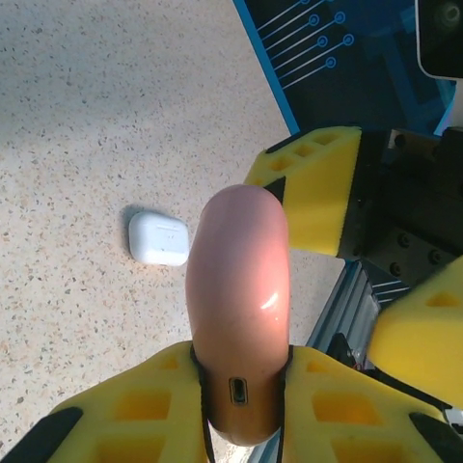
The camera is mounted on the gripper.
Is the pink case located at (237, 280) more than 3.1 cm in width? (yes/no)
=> no
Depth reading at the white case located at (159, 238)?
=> 31.3 cm
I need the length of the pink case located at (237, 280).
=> 5.8 cm
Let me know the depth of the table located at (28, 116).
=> 27.0 cm
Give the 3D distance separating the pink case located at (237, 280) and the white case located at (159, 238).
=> 25.5 cm
